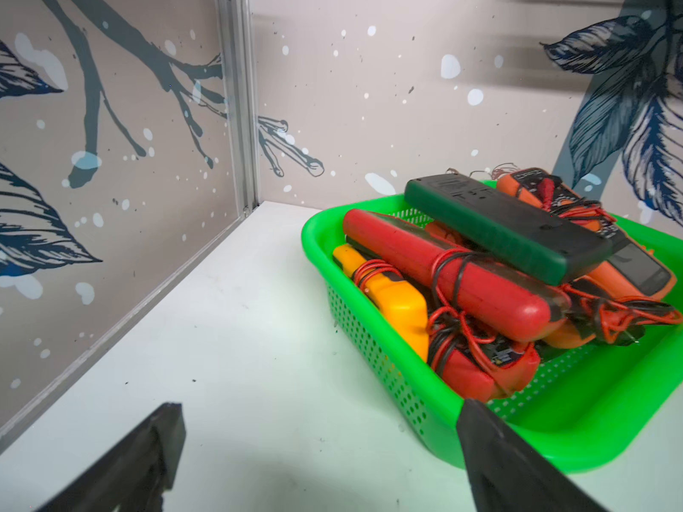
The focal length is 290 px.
1. Depth reading at the point at (40,23)? I need it in cm. A rough figure will do.
22 centimetres
2. Could you check if the point at (260,298) is closer to the camera than 80 centimetres?
Yes
3. Okay, the point at (214,264) versus the point at (505,126): which one's closer to the camera?
The point at (214,264)
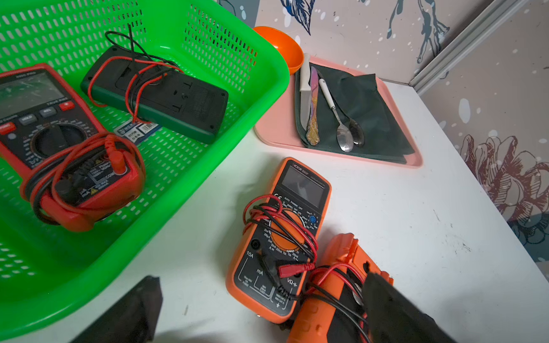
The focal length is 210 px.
4. Depth reading at the point at (288,107)? I need it in cm. A rough figure will do.
41 centimetres
5. Could you check if the point at (334,172) is closer to the camera than 23 centimetres?
No
6. Okay, the point at (375,250) versus the point at (45,316): which one's closer to the camera?
The point at (45,316)
